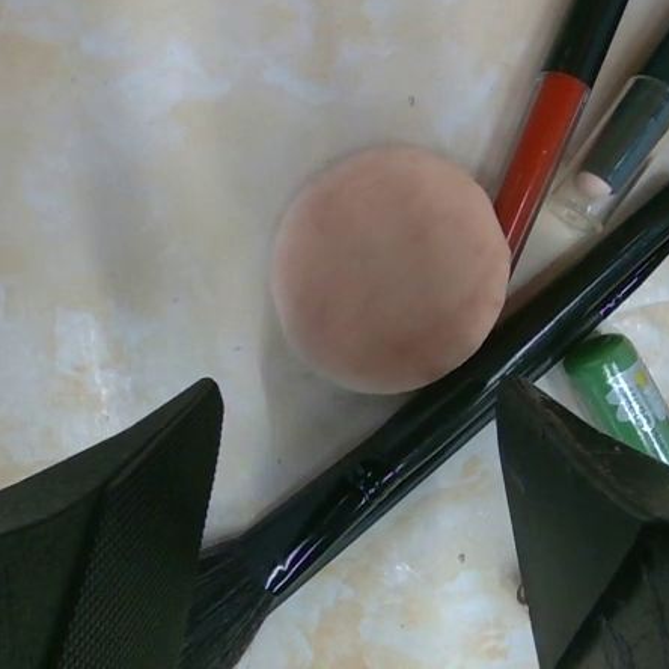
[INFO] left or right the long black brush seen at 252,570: left
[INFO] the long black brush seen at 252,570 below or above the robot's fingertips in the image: below
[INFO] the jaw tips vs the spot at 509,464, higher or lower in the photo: higher
